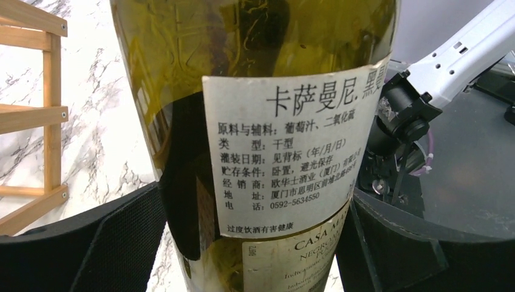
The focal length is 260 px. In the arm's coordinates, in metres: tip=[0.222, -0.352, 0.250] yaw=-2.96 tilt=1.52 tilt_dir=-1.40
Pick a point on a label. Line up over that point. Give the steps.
Label: pixel (290, 123)
Going straight down, the gripper lands at: (228, 273)
Gap right in the picture: about 0.002 m
Gap up in the picture: about -0.035 m (measured parallel to the ground, though from here the point appears above the landing spot)
Picture right, in the arm's axes = (cos(yaw), sin(yaw)) = (cos(-2.96), sin(-2.96)) = (-0.984, -0.181)
Picture up, in the arm's axes = (-sin(yaw), cos(yaw)) = (0.181, -0.984)
Move = gap right * picture right + gap up * picture up = 0.002 * (-0.984, -0.181) + (-0.035) * (0.181, -0.984) = (-0.008, 0.034) m
Goal = tip + move = (0.222, -0.352) + (-0.008, 0.034) = (0.214, -0.318) m
Distance to move = sqrt((-0.008)^2 + 0.034^2) = 0.035 m
Lined up before the move (within 0.02 m)? 0.035 >= 0.02, so no
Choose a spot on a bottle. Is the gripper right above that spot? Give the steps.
Bottle: pixel (256, 72)
Going straight down, the gripper lands at: (228, 273)
Gap right in the picture: about -0.007 m (measured parallel to the ground, though from here the point appears right of the landing spot)
Gap up in the picture: about -0.029 m (measured parallel to the ground, though from here the point appears above the landing spot)
Picture right, in the arm's axes = (cos(yaw), sin(yaw)) = (cos(-2.96), sin(-2.96)) = (-0.984, -0.181)
Picture up, in the arm's axes = (-sin(yaw), cos(yaw)) = (0.181, -0.984)
Move = gap right * picture right + gap up * picture up = -0.007 * (-0.984, -0.181) + (-0.029) * (0.181, -0.984) = (0.002, 0.030) m
Goal = tip + move = (0.222, -0.352) + (0.002, 0.030) = (0.224, -0.322) m
Distance to move = sqrt(0.002^2 + 0.030^2) = 0.030 m
Lined up (within 0.02 m)? 0.030 >= 0.02, so no
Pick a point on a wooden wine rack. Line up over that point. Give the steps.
Wooden wine rack: pixel (33, 30)
Going straight down, the gripper lands at: (228, 273)
Gap right in the picture: about -0.233 m
Gap up in the picture: about 0.201 m
Picture right, in the arm's axes = (cos(yaw), sin(yaw)) = (cos(-2.96), sin(-2.96)) = (-0.984, -0.181)
Picture up, in the arm's axes = (-sin(yaw), cos(yaw)) = (0.181, -0.984)
Move = gap right * picture right + gap up * picture up = -0.233 * (-0.984, -0.181) + 0.201 * (0.181, -0.984) = (0.266, -0.156) m
Goal = tip + move = (0.222, -0.352) + (0.266, -0.156) = (0.488, -0.508) m
Distance to move = sqrt(0.266^2 + (-0.156)^2) = 0.308 m
Lined up before the move (within 0.02 m)? 0.308 >= 0.02, so no
